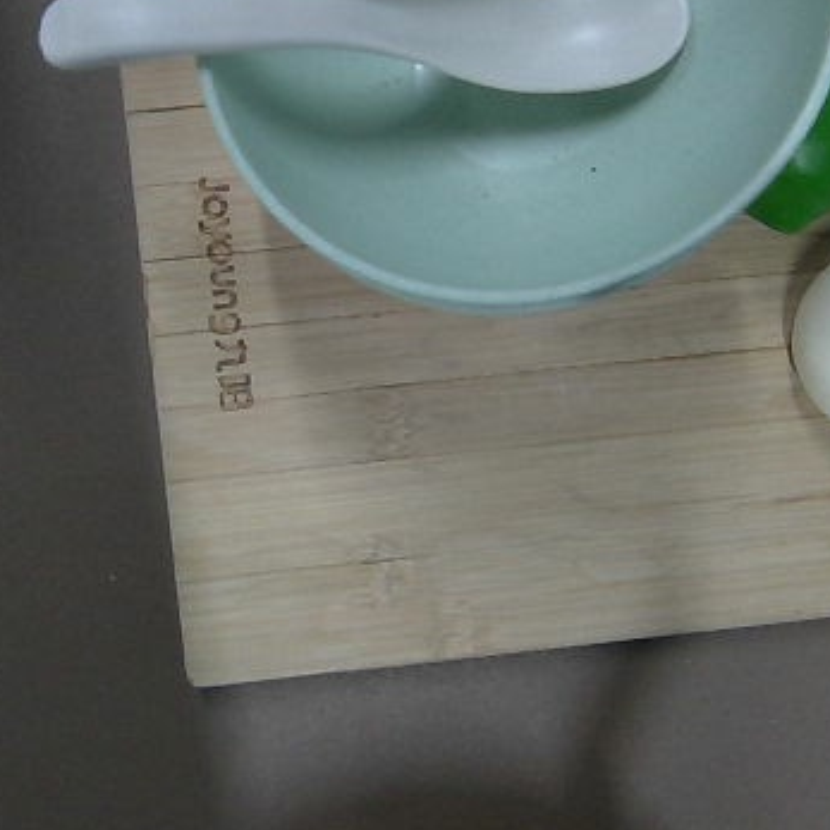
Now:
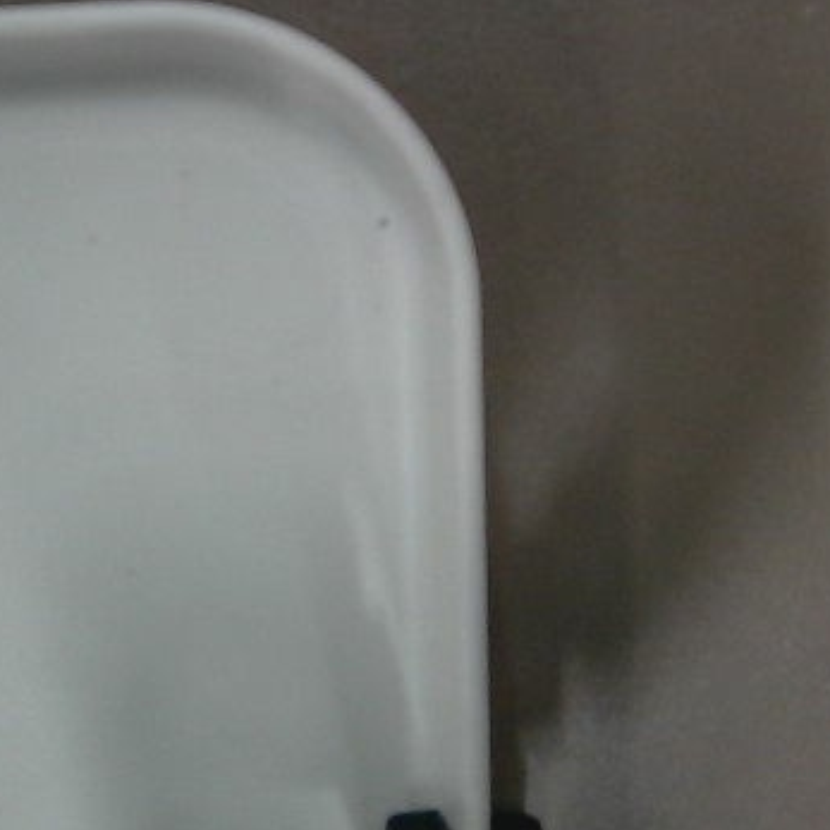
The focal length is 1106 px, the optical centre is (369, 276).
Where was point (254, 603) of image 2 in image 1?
out of view
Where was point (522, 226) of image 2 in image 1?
out of view
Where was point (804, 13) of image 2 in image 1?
out of view
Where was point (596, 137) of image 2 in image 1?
out of view
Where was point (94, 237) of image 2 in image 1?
out of view
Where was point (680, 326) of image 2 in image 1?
out of view
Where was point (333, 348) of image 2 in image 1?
out of view
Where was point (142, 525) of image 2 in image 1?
out of view
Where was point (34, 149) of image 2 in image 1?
out of view
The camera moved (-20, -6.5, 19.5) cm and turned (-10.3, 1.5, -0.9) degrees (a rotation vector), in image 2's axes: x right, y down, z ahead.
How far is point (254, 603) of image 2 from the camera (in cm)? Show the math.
Match in image 1: out of view, so can't triangulate
Estimated depth ≈ 13.6 cm
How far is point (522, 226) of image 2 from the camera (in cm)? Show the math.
Match in image 1: out of view, so can't triangulate
Estimated depth ≈ 13.7 cm
